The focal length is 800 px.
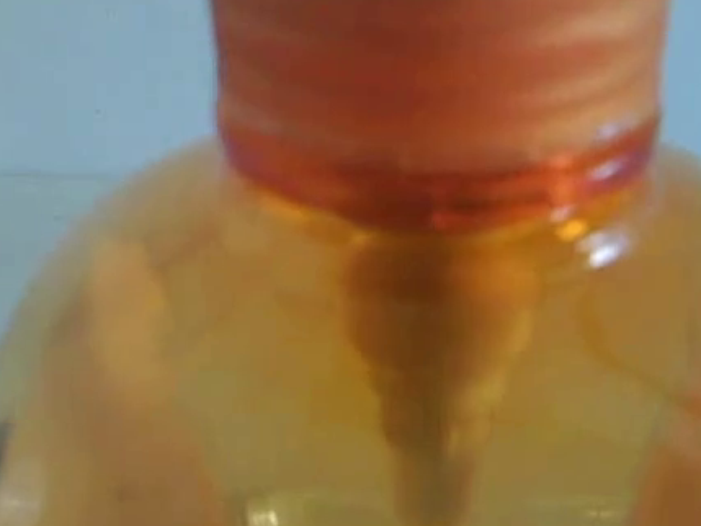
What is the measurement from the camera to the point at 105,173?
53.0 cm

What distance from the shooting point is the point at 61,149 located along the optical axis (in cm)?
52.1

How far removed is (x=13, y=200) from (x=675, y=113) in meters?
0.40

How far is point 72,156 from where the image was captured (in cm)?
52.3

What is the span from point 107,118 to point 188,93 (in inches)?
2.19

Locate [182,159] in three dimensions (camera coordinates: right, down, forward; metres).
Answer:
(-0.106, -0.066, 0.520)

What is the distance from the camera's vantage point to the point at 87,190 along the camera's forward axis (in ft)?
1.70

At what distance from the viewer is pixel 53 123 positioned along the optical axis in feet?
1.67

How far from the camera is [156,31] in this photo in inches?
18.34

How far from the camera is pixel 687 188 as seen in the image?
483 mm

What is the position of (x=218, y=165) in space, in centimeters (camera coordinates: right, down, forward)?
(-8.6, -6.3, 53.1)

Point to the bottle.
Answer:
[424,392]

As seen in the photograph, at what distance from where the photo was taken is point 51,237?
46.9 cm
